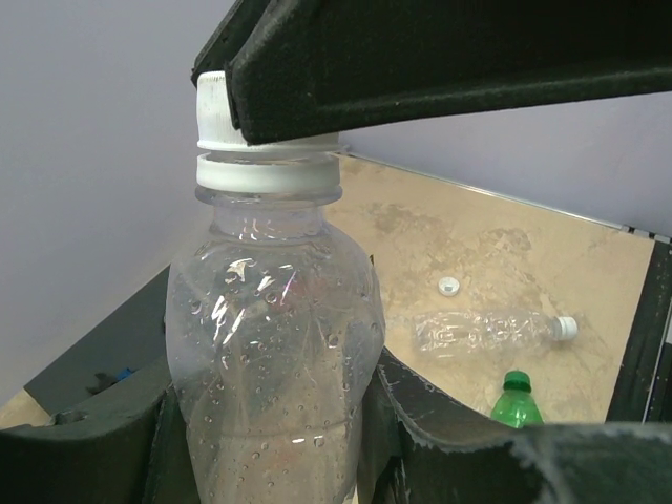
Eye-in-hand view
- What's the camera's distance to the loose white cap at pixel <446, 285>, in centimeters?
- 72.1 cm
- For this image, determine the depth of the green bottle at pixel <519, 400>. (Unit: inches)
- 21.3 in
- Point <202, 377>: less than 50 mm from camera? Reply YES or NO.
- NO
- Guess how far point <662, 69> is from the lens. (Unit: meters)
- 0.082 m
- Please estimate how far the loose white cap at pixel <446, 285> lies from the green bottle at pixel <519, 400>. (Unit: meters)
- 0.221 m
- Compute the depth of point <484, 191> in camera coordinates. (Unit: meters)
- 0.886 m
